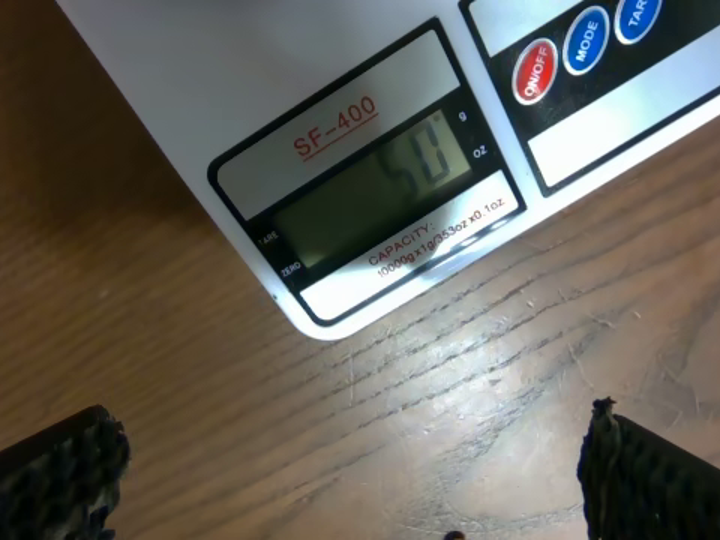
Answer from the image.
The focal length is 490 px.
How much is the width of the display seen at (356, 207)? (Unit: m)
approx. 0.020 metres

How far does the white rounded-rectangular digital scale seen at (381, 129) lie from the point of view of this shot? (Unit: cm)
approx. 12.4 centimetres

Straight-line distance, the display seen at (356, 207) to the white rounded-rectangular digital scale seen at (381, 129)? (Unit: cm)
approx. 2.1 centimetres

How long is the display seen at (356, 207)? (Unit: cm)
approx. 5.2 centimetres

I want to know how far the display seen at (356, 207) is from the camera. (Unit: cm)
approx. 13.1 centimetres

